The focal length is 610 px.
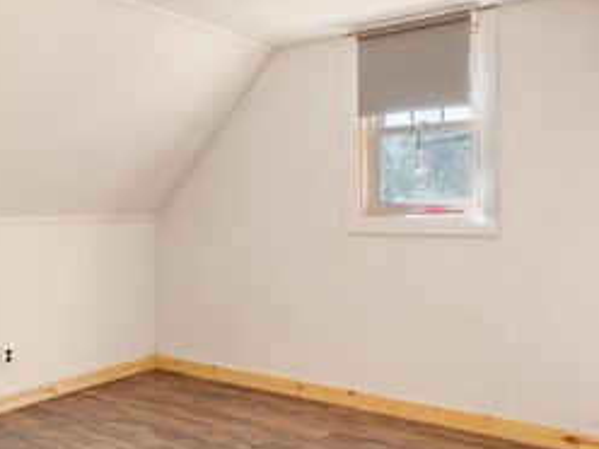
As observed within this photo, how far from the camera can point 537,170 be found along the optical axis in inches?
124

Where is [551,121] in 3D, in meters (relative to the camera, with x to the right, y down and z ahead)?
(1.29, -0.53, 3.12)

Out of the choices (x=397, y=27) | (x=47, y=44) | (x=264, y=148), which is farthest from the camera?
(x=264, y=148)

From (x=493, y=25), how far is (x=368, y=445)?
231 centimetres

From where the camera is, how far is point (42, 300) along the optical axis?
3972mm

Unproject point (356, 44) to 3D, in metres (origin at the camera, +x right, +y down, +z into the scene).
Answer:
(0.35, -1.11, 3.73)

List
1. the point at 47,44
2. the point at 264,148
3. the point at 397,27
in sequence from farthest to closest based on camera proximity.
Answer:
the point at 264,148
the point at 397,27
the point at 47,44

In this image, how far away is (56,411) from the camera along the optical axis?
371 cm

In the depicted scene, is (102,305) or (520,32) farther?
(102,305)

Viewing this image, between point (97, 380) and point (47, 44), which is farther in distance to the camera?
point (97, 380)

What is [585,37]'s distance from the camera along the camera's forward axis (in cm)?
302

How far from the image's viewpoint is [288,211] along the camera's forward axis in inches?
160

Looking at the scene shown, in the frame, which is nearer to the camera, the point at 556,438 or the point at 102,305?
the point at 556,438

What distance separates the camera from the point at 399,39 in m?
3.56

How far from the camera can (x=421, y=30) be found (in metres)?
3.47

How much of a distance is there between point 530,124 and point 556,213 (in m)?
0.48

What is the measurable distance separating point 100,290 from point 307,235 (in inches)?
62.5

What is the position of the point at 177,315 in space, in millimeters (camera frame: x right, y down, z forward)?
(-934, 690, 4648)

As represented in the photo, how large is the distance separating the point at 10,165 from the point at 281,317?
192 cm

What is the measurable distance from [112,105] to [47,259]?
119 cm

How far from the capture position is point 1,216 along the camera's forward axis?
3738mm

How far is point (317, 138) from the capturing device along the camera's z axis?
392 centimetres

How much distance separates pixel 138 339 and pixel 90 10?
2571 mm
